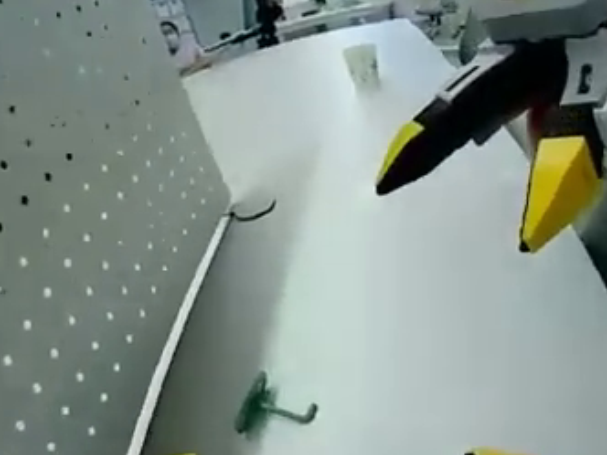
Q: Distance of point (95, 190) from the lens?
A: 25.3cm
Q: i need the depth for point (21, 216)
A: 18.5cm
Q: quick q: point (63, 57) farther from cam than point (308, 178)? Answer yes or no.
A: No
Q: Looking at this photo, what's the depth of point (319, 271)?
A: 33.5cm
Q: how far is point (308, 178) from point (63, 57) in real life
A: 32.1cm
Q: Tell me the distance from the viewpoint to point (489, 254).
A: 28.8cm
